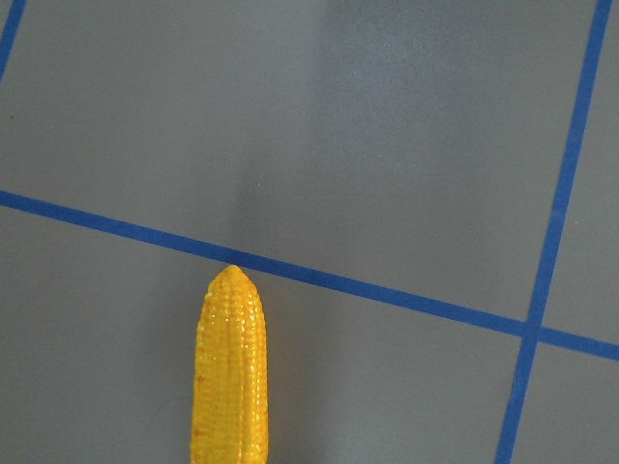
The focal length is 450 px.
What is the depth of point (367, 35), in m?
0.31
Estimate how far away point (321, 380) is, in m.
0.30
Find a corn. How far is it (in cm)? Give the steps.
Pixel: (230, 408)
Opposite edges: (194, 364), (266, 364)
Span in the image = 266 - 194 = 72 px
Physical span ≈ 4.2 cm
Depth = focal length * physical span / span in the image = 450 * 4.2 / 72 = 26.2 cm
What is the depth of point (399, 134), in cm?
30.2
